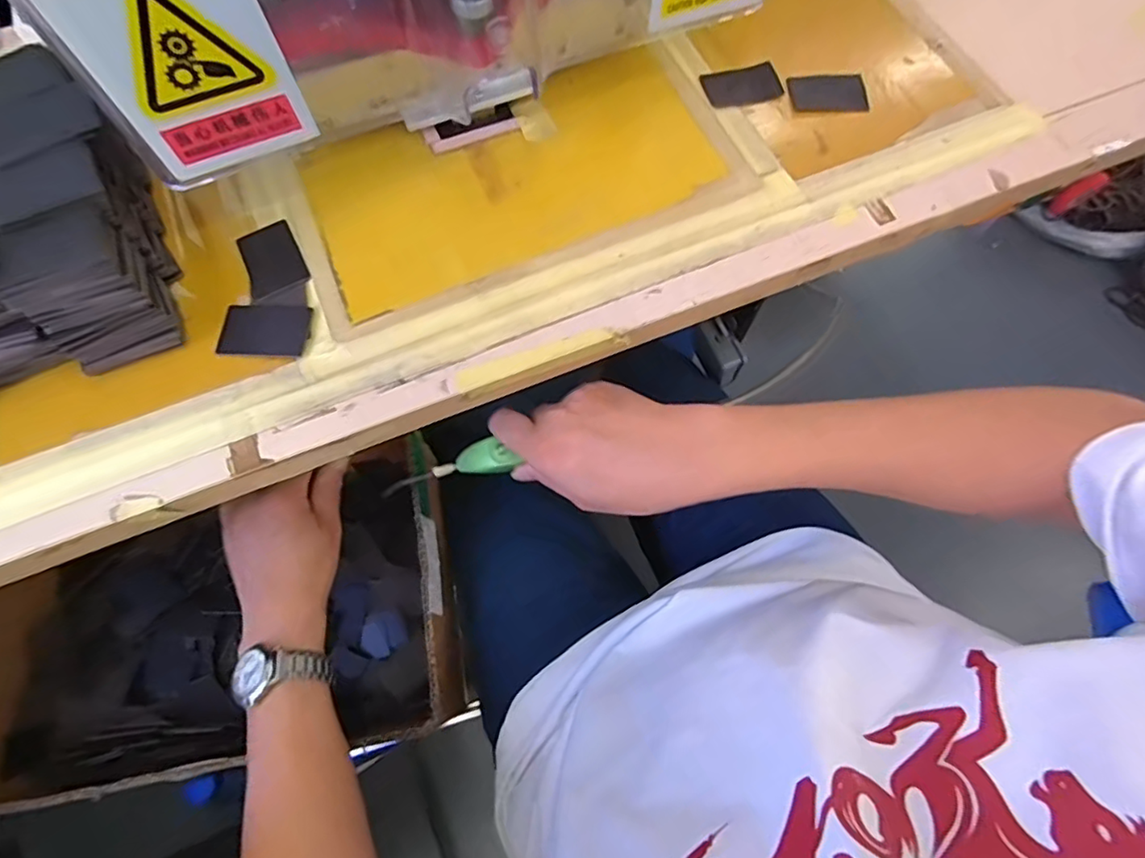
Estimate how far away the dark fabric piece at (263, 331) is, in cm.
36.2
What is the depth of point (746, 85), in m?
0.428
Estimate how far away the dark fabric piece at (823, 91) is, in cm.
42.9
